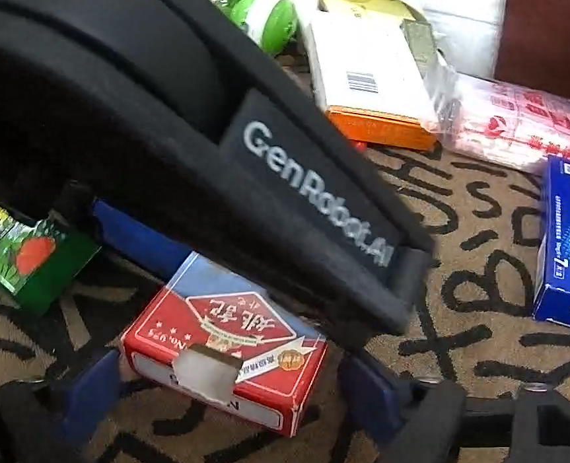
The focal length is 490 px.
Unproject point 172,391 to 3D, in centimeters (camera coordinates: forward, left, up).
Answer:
(15.2, 3.6, -5.2)

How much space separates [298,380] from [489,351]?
0.259ft

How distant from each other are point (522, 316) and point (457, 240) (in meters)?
0.05

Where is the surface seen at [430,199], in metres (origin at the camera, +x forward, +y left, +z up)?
(0.241, -0.073, 0.016)

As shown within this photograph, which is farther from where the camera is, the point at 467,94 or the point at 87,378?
the point at 467,94

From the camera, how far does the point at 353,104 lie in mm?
260

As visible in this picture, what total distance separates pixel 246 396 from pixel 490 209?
16.2 cm

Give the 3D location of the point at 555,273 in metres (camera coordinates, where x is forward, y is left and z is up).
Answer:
(0.176, -0.108, -0.016)

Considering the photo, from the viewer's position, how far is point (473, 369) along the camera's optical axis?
16.3 cm

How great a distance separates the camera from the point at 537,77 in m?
0.39

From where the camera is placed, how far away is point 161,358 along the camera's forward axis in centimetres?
13.6

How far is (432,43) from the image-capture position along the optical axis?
318 millimetres

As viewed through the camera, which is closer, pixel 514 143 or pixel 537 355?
pixel 537 355

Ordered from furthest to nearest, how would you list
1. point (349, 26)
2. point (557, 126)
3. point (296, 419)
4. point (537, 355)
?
point (349, 26) > point (557, 126) > point (537, 355) > point (296, 419)

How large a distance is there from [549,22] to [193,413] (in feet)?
1.35

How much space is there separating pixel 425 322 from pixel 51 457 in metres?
0.15

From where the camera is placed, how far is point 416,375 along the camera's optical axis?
16.0cm

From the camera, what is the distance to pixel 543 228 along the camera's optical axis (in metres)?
0.21

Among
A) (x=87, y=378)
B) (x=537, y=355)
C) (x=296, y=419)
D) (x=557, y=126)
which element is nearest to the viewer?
(x=87, y=378)

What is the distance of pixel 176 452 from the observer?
5.31 inches

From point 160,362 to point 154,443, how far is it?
2.6 centimetres

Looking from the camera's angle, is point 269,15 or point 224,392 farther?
point 269,15

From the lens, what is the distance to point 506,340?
0.564 feet
